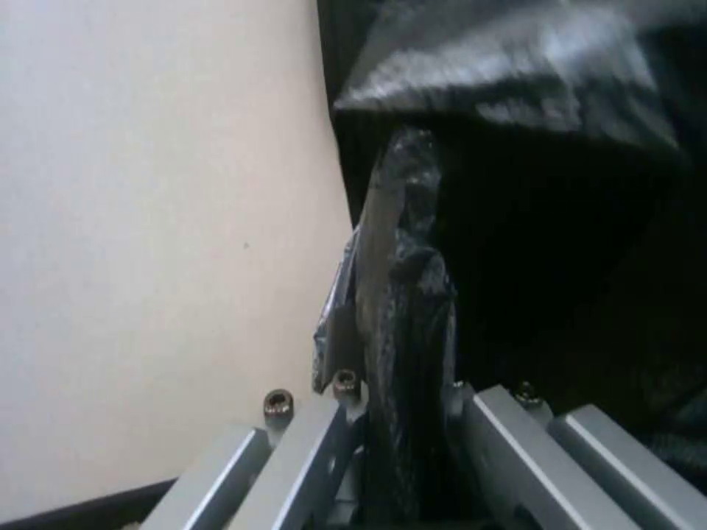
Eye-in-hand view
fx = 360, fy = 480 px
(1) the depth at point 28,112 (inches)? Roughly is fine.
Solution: 12
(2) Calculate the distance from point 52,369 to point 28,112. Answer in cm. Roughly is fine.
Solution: 24
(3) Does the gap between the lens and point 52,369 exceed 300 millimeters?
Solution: yes
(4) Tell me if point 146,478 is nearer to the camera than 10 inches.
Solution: no
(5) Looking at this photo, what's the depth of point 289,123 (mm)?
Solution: 372
